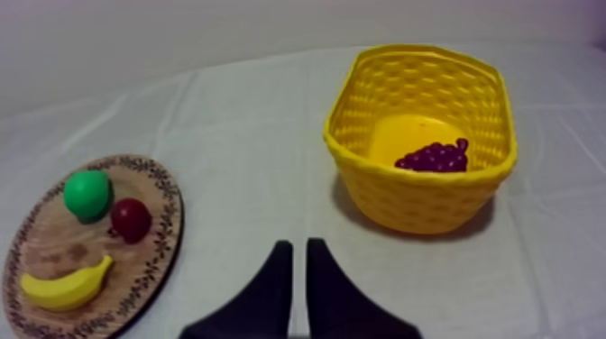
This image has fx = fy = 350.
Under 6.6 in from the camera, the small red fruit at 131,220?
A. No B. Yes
A.
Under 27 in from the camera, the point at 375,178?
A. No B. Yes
B.
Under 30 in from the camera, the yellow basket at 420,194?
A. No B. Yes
B.
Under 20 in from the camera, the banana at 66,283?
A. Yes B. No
A.
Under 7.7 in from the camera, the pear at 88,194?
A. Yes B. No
B.
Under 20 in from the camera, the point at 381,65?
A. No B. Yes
B.
